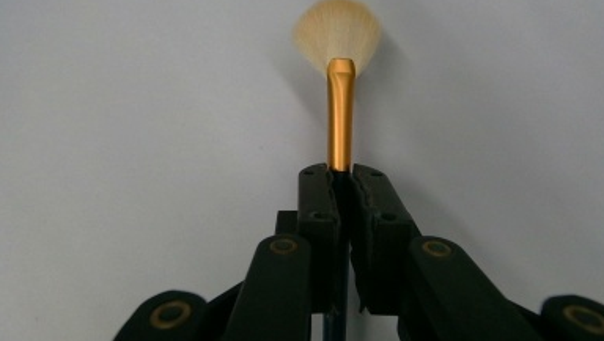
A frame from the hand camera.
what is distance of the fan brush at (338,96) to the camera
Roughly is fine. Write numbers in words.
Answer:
Nine centimetres
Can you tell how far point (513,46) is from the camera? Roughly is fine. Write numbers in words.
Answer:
Twelve centimetres
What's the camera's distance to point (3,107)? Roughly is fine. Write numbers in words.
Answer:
Fourteen centimetres
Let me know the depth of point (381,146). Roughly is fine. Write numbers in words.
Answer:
Twelve centimetres
